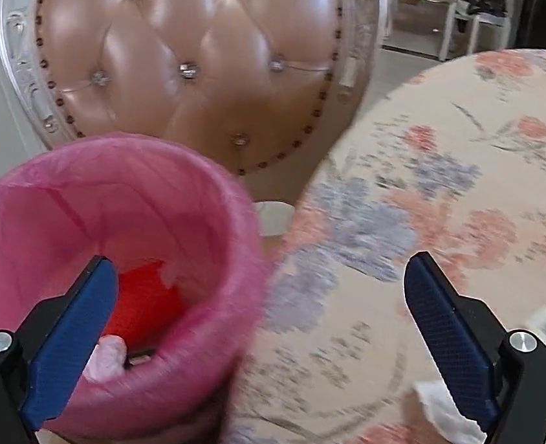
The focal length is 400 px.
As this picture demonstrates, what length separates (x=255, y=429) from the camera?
205mm

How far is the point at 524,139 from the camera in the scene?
39.4cm

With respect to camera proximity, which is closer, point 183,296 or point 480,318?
point 480,318

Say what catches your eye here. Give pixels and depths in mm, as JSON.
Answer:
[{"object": "floral-cloth table", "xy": [454, 181], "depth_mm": 347}]

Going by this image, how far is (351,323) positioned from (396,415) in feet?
0.23

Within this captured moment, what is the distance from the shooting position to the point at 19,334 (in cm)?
7.5

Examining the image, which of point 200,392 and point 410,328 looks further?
point 410,328

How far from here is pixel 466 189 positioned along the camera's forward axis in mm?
338

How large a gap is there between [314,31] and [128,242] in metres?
0.35

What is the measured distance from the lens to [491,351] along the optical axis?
74 millimetres

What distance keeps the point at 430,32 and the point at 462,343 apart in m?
3.21

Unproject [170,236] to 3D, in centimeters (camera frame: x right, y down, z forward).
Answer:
(-10.2, 1.6, 39.3)

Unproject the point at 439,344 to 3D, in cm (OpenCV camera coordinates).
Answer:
(4.2, 3.2, 9.2)

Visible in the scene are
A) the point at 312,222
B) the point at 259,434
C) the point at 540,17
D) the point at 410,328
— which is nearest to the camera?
the point at 259,434

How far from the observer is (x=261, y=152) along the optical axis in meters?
0.60

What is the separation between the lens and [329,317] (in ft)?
0.84

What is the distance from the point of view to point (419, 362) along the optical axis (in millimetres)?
230

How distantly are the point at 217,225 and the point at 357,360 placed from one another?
14.9 cm
